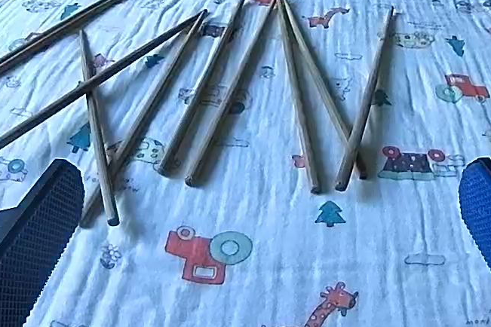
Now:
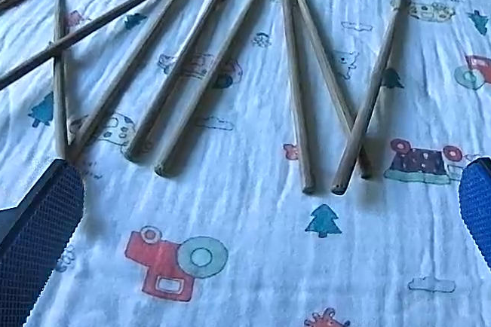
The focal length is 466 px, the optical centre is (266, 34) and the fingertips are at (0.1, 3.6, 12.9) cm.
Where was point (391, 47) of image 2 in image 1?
[379, 72]
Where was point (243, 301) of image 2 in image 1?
[268, 280]
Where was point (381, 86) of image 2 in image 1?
[372, 104]
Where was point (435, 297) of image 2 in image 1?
[428, 270]
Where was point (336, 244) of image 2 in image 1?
[341, 231]
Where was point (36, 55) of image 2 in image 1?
[68, 93]
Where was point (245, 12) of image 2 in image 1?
[251, 49]
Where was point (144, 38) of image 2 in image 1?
[164, 75]
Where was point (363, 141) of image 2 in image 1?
[359, 149]
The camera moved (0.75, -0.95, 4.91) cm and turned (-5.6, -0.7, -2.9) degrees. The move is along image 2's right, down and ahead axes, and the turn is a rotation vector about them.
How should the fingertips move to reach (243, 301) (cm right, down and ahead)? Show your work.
Match in image 1: (268, 280)
Lens distortion: noticeable, but triangulation still works here
Without the rotation = (268, 280) rotated by (5.6, 0.7, 2.9) degrees = (263, 224)
Parallax in y = 224 - 301 = -77 px
Pixels from centre = 224 - 34 = 190 px
Depth = (focal length · move down - pixels from centre · move ahead) / parallax = (466 · (-0.95) - 190 · 4.91) / (-77) = (-442.7 - 932.9) / (-77) = -1375.6 / (-77) = 17.9 cm
Right of the camera ≈ -1.0 cm
Down from the camera ≈ 11.7 cm
From the fingertips = (right, down, depth) - fingertips = (-1.0, 11.7, 17.9) - (0.1, 3.6, 12.9) = (-1.1, 8.1, 5.0) cm
Would closing now pinch that exact spot? no
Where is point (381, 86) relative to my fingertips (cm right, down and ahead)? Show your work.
Match in image 1: (372, 104)
Lens distortion: too large to triangulate
Depth ≈ 27.9 cm
Right of the camera ≈ 7.1 cm
Down from the camera ≈ 3.2 cm
From the fingertips = (right, down, depth) - fingertips = (7.1, 3.2, 27.9) - (0.1, 3.6, 12.9) = (7.0, -0.4, 15.0) cm
Would closing now pinch that exact spot? no
